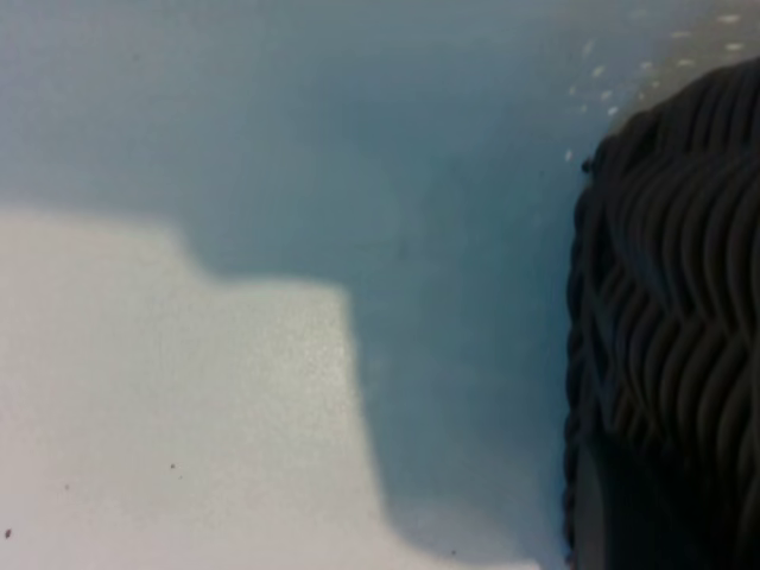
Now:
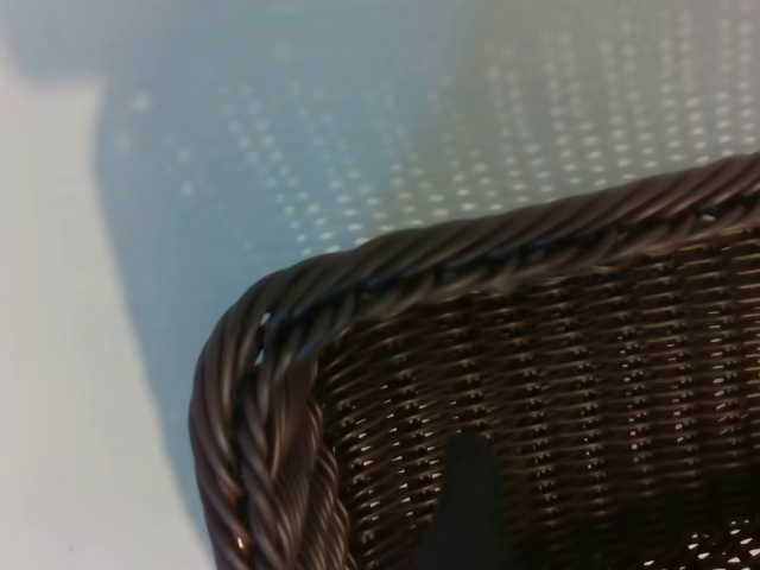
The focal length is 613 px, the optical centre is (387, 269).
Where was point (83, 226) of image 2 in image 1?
out of view
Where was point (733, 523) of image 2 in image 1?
out of view
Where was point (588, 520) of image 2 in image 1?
out of view
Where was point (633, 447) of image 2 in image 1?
out of view
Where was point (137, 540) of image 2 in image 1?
[288, 482]
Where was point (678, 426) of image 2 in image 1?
out of view
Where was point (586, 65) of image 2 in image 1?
out of view
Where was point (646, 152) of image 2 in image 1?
out of view
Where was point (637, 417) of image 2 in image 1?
out of view
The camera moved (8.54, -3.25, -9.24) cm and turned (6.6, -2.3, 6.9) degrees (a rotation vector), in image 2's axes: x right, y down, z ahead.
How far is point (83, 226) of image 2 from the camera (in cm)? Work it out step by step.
Match in image 1: out of view, so can't triangulate
Depth by eye ≈ 21.6 cm
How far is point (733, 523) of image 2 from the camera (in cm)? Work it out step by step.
Match in image 1: out of view, so can't triangulate
Depth by eye ≈ 29.9 cm
